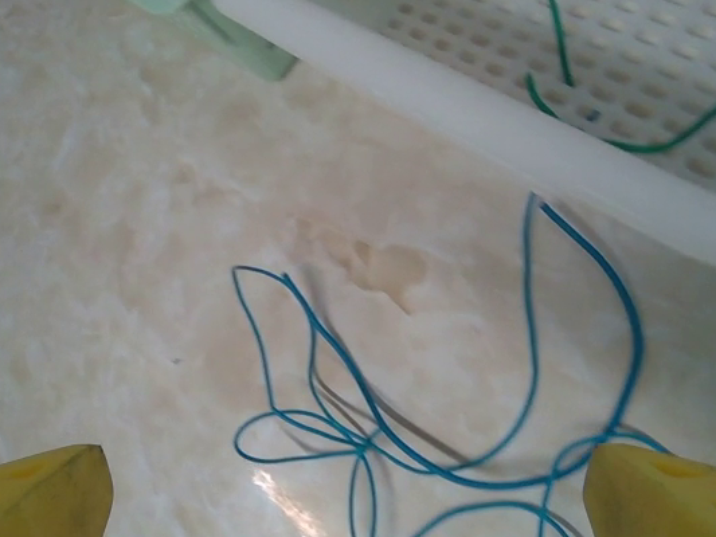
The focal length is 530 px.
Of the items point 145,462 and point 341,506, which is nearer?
point 341,506

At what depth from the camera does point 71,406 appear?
306 mm

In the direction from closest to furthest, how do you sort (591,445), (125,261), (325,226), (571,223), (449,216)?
1. (591,445)
2. (571,223)
3. (449,216)
4. (325,226)
5. (125,261)

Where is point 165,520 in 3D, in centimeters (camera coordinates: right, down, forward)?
(-9.6, 12.6, 26.0)

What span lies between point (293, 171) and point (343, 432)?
138 millimetres

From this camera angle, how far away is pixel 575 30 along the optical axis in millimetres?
230

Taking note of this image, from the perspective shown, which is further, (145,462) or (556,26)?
(145,462)

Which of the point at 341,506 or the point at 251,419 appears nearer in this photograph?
the point at 341,506

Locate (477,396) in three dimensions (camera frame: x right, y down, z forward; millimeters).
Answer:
(49, 52, 216)

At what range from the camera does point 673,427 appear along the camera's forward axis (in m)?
0.19

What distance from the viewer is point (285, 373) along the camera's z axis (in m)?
0.25

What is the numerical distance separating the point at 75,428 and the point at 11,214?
178 millimetres

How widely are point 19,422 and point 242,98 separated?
9.55 inches

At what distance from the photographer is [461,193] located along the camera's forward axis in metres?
0.24

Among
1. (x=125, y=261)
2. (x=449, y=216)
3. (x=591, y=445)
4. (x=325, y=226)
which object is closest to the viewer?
(x=591, y=445)

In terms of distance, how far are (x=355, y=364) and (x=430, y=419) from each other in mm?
42

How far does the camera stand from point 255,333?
267 millimetres

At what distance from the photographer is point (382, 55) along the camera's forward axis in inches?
5.74

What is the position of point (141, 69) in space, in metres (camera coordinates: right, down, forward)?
(-0.148, -0.137, 0.357)

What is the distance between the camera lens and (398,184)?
0.836 ft

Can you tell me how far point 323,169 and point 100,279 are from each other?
6.31 inches

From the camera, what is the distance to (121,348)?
0.987 feet

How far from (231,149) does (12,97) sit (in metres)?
0.24
